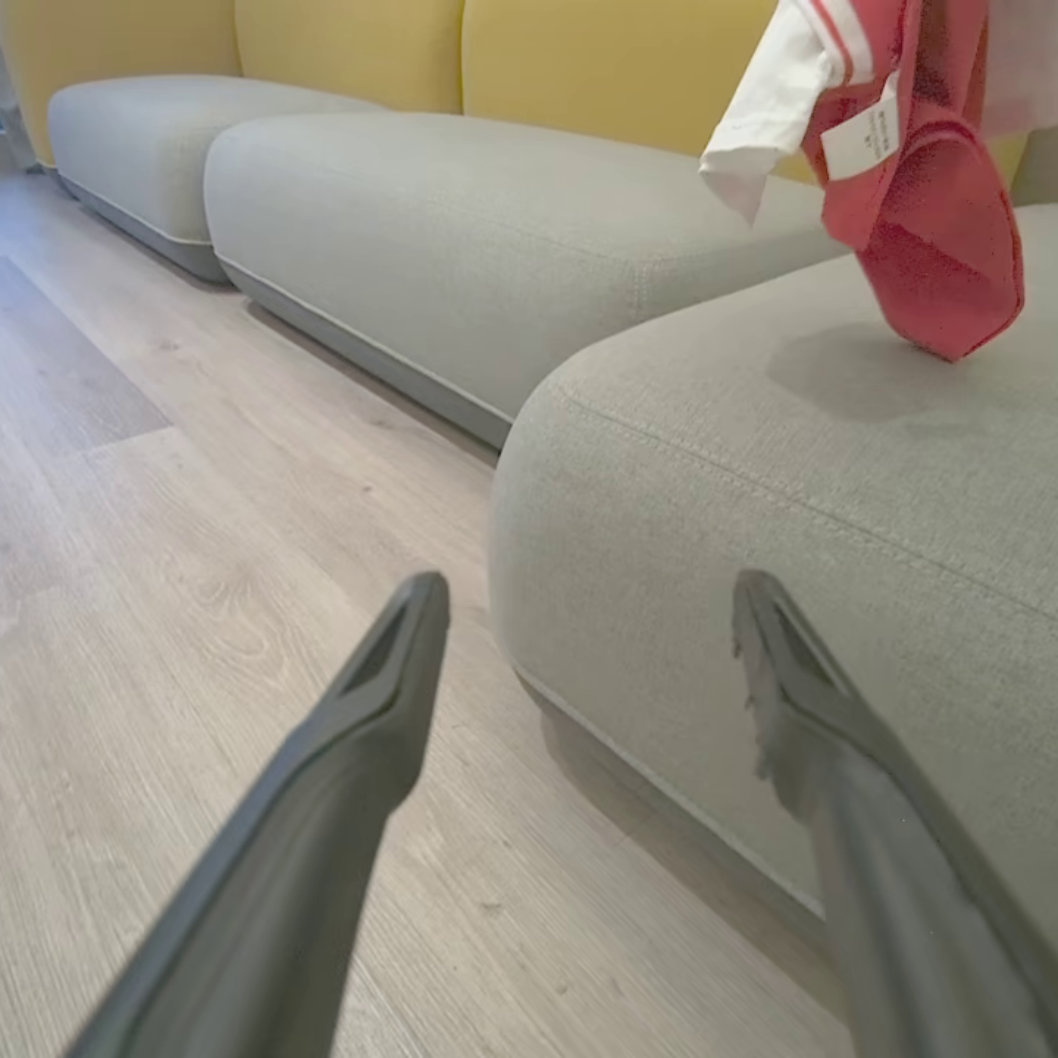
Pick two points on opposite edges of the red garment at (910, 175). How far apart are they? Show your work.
Real size: about 7.4 cm
Edge pixels: (824, 187), (993, 164)
Apparent size = sqrt((993 - 824)^2 + (187 - 164)^2) = 171 px
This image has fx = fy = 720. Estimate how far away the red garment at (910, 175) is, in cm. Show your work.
Depth = focal length * real size / apparent size = 720 * 7.4 / 171 = 31.2 cm
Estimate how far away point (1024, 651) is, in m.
0.29
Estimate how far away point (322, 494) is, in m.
0.94
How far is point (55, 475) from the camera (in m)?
0.94
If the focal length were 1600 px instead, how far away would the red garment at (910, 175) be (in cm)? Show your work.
Depth = focal length * real size / apparent size = 1600 * 7.4 / 171 = 69.2 cm
